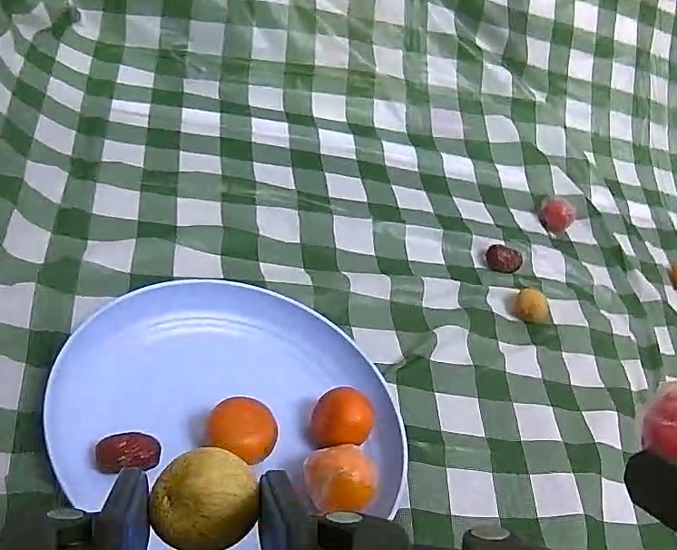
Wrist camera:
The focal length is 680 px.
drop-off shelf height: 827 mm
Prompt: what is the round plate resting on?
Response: a checkered cloth

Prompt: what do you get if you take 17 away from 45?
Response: 28

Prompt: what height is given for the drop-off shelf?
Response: the drop-off shelf height is 827 mm.

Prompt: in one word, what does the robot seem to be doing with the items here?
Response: sorting

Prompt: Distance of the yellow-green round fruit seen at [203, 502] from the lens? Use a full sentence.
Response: The camera sees the yellow-green round fruit seen at [203, 502] at a depth of 130 mm.

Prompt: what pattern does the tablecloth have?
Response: it has a green and white checkered pattern.

